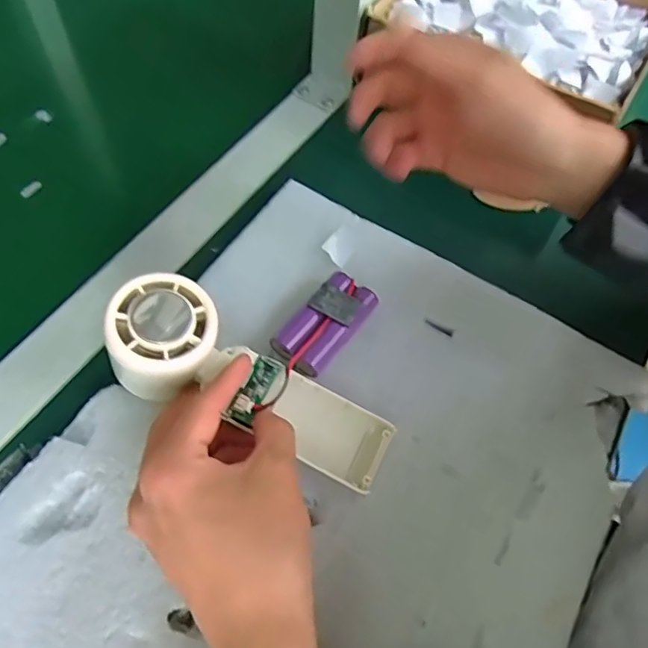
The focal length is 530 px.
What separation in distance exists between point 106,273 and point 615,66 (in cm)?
40.2

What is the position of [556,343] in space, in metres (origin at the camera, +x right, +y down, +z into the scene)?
(0.152, 0.013, 0.346)

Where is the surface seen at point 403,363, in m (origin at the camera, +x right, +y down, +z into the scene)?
(0.050, 0.025, 0.333)

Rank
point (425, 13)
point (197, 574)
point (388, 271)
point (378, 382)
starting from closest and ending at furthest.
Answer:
point (197, 574) → point (378, 382) → point (388, 271) → point (425, 13)

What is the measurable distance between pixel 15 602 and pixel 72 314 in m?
0.17

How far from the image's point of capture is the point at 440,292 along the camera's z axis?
1.175 feet

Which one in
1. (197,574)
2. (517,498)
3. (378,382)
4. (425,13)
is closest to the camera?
(197,574)

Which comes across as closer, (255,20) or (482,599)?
(482,599)

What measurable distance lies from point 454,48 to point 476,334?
0.17 meters

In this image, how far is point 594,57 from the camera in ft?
1.31

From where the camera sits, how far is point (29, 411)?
311mm

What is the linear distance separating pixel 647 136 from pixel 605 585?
24.6 cm

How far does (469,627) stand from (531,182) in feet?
0.76

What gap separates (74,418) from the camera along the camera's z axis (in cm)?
30.1

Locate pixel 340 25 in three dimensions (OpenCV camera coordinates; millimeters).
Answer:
(13, -237, 421)

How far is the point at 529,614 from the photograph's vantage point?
26.4 cm

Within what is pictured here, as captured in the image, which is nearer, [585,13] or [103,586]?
[103,586]

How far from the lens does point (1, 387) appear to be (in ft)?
1.03

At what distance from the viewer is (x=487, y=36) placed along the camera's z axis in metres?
0.41

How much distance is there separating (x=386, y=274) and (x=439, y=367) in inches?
2.89

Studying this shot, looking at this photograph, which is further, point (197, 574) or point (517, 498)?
point (517, 498)

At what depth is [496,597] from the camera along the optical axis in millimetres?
267

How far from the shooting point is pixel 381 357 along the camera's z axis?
1.091ft
